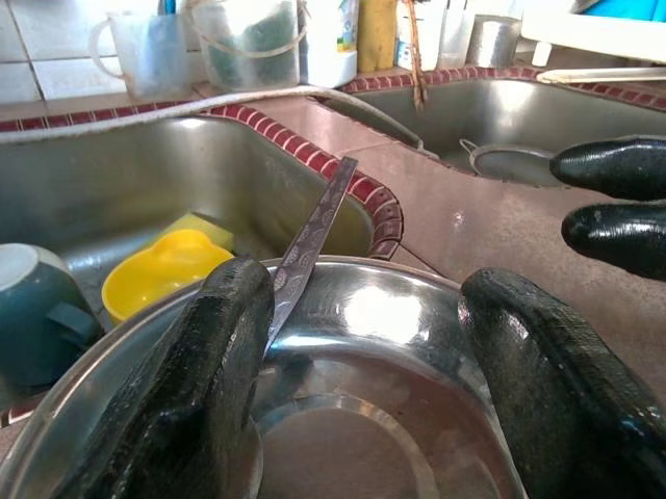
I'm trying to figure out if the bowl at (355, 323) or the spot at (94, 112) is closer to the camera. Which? bowl at (355, 323)
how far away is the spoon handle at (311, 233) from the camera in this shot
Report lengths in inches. 7
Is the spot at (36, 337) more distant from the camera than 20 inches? no
